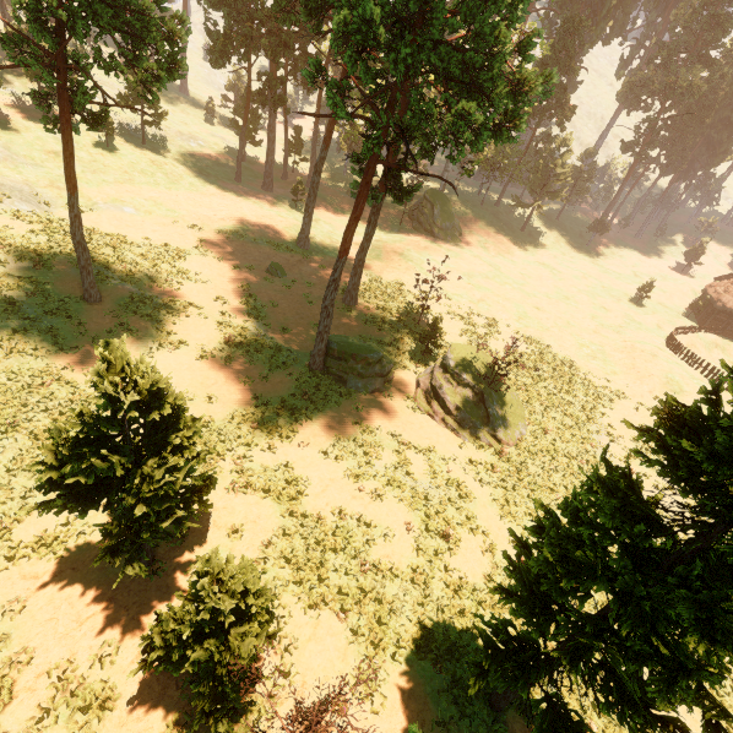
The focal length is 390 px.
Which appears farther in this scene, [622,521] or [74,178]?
[74,178]

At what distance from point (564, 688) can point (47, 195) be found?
42655 millimetres

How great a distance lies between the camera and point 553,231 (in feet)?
214

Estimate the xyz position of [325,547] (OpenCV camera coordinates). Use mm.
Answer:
(-1668, 7368, 15985)

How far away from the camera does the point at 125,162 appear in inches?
1498

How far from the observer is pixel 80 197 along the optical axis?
31.3 m

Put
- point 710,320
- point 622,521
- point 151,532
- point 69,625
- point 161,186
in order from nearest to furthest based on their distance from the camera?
point 622,521, point 151,532, point 69,625, point 161,186, point 710,320

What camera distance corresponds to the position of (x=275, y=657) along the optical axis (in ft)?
40.0

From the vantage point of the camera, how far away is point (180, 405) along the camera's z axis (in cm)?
1138

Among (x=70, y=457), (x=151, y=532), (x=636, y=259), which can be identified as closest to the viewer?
(x=70, y=457)

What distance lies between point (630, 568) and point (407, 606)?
9.91m

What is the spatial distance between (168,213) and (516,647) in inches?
1526

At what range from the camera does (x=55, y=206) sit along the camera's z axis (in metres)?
29.5

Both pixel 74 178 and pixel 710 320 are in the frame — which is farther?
pixel 710 320

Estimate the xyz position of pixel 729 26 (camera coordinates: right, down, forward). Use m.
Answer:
(47.76, -44.69, 51.52)

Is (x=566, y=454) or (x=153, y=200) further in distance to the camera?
(x=153, y=200)

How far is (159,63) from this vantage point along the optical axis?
16347mm

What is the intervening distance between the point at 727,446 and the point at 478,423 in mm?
18662

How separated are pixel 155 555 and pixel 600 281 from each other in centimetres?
6097

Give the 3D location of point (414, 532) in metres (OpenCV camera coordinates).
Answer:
(2.18, 7.47, 17.64)

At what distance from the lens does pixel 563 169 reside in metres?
55.6

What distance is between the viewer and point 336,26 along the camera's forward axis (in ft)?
41.7

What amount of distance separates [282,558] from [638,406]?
30.3 metres
